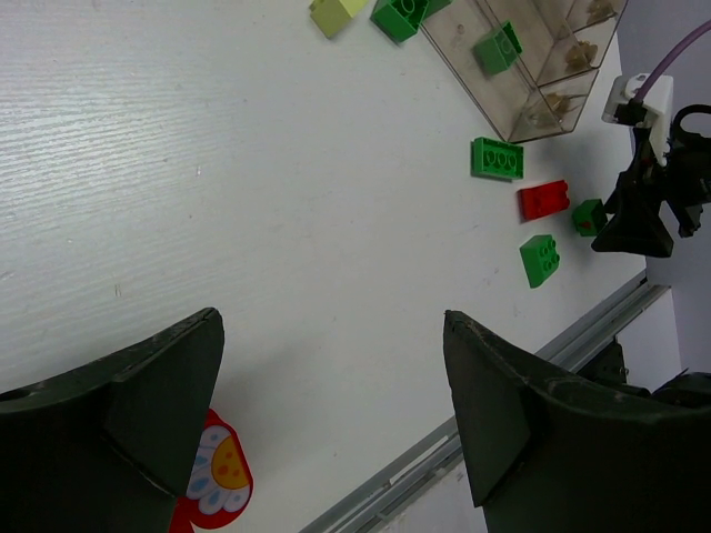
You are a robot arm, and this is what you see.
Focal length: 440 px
Q: Along the viewing direction, how far away is pixel (143, 46)? (Unit: inches)
A: From where the picture was taken, pixel (143, 46) is about 9.5 inches away.
Q: depth of pixel (66, 213)
(Unit: inches)
A: Pixel (66, 213) sits 8.8 inches from the camera.
Q: What is the depth value of pixel (288, 293)? (Unit: inches)
A: In camera coordinates, pixel (288, 293) has a depth of 11.7 inches.
Q: Does pixel (309, 233) lie farther from the camera than pixel (497, 110)?
A: Nope
Q: Pixel (24, 345) to pixel (143, 46), how far? (Unit: inches)
A: The distance from pixel (24, 345) to pixel (143, 46) is 6.8 inches.
Q: How far off is pixel (24, 345) from whoever took this picture? (Unit: inches)
A: As far as I can tell, pixel (24, 345) is 8.5 inches from the camera.
